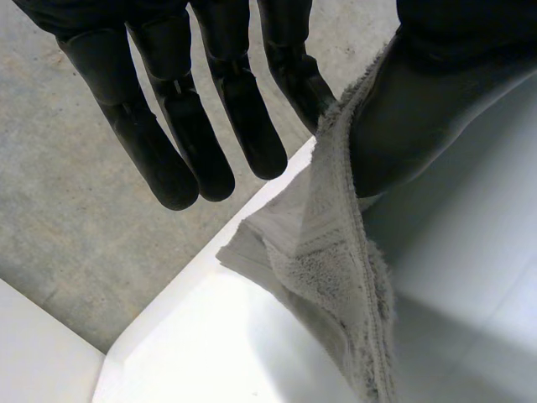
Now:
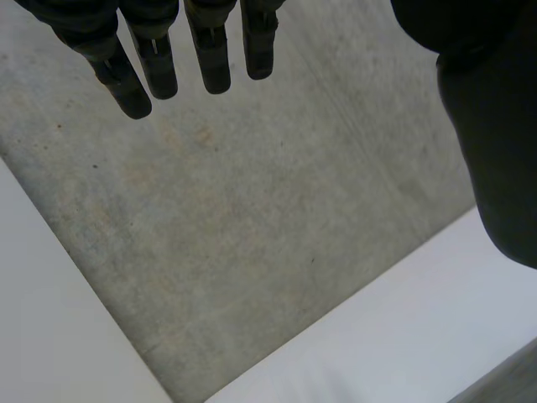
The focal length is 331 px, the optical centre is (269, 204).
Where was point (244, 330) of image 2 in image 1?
[147, 255]
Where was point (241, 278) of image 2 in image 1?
[132, 205]
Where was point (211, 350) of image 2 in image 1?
[117, 282]
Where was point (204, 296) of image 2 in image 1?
[96, 231]
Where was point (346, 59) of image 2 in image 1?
out of view
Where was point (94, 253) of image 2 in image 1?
out of view
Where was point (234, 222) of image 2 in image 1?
[112, 149]
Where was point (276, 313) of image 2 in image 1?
[177, 233]
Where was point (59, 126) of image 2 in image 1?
out of view
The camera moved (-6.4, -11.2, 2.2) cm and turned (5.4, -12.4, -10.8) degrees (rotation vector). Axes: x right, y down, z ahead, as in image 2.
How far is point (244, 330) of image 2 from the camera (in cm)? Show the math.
In image 1: (147, 255)
Lens distortion: small
With the camera's turn undone = (147, 255) rotated by (-5.4, 12.4, 10.8) degrees = (212, 267)
Shift in y = 267 - 330 = -63 px
Pixels from centre = 267 - 204 = 63 px
Depth = (focal length * move down - pixels from centre * move ahead) / shift = (331 * (-11.2) - 63 * 2.2) / (-63) = (-3707.2 - 138.6) / (-63) = -3845.8 / (-63) = 61.0 cm
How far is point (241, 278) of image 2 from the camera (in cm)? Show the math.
In image 1: (132, 205)
Lens distortion: small
With the camera's turn undone = (132, 205) rotated by (-5.4, 12.4, 10.8) degrees = (209, 217)
Shift in y = 217 - 278 = -61 px
Pixels from centre = 217 - 204 = 13 px
Depth = (focal length * move down - pixels from centre * move ahead) / shift = (331 * (-11.2) - 13 * 2.2) / (-61) = (-3707.2 - 28.6) / (-61) = -3735.8 / (-61) = 61.2 cm
